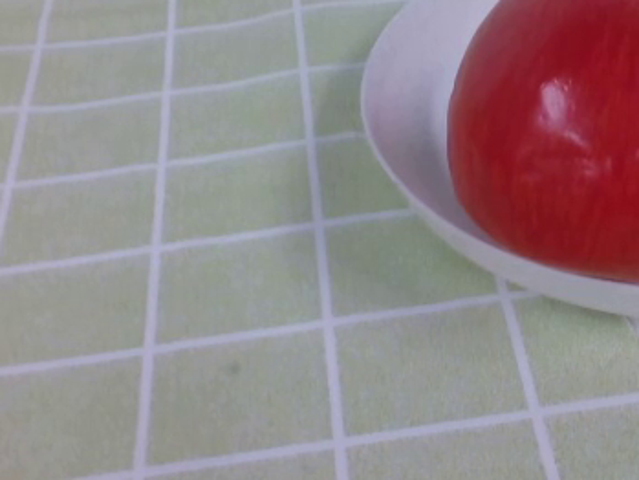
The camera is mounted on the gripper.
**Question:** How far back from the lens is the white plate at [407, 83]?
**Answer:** 34.7 centimeters.

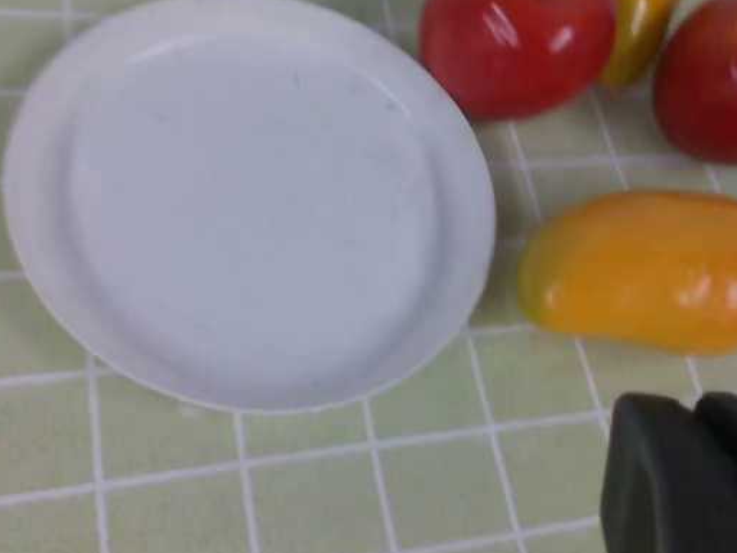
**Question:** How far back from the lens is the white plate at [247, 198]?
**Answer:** 34.4 centimeters.

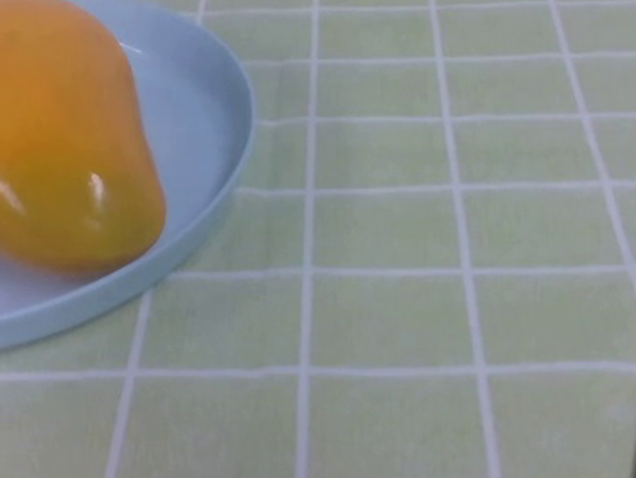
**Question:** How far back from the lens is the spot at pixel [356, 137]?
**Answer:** 40.6 centimeters.

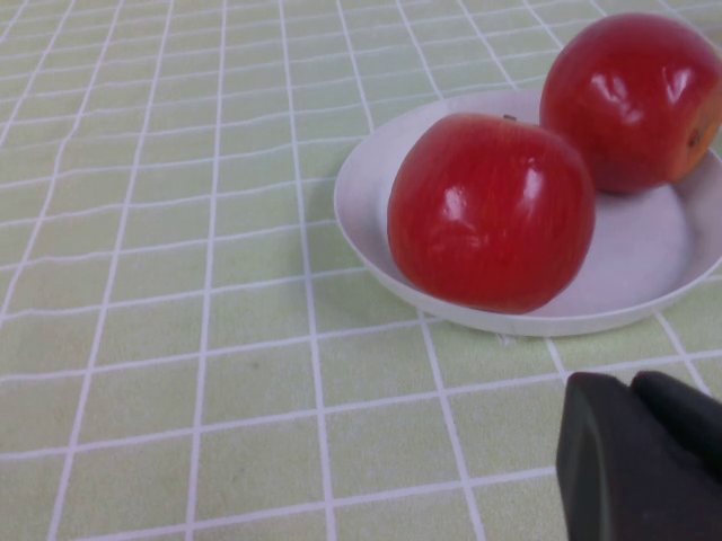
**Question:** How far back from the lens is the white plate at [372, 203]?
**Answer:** 34.8 centimeters.

